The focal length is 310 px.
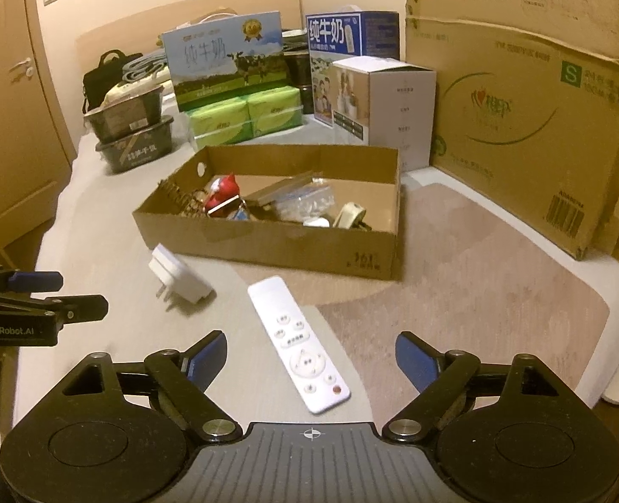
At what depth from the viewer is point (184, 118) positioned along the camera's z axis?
0.654 metres

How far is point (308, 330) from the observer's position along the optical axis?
11.16 inches

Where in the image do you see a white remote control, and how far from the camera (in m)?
(300, 344), 0.274 m

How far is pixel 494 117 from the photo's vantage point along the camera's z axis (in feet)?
1.224

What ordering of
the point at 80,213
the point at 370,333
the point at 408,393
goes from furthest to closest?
the point at 80,213 → the point at 370,333 → the point at 408,393

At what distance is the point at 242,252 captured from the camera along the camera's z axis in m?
0.365

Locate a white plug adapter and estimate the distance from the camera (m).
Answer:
(181, 276), 0.295 m

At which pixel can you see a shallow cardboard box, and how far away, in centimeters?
[270, 242], 34.2 centimeters

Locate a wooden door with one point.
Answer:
(7,115)

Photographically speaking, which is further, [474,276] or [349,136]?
[349,136]

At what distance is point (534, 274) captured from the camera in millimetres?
319

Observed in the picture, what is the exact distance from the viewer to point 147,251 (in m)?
0.410

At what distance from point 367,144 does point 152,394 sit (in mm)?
460

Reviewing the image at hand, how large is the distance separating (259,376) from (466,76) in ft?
1.578

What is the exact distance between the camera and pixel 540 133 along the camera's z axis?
0.315m

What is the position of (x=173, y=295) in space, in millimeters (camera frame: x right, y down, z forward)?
(-158, 51, 344)

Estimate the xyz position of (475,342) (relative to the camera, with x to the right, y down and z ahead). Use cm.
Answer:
(16.0, 8.7, 26.7)

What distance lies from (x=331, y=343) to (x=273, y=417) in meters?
0.089

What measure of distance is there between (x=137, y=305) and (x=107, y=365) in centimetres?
30.5

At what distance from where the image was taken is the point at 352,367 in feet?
0.875

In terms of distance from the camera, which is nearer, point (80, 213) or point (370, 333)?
point (370, 333)
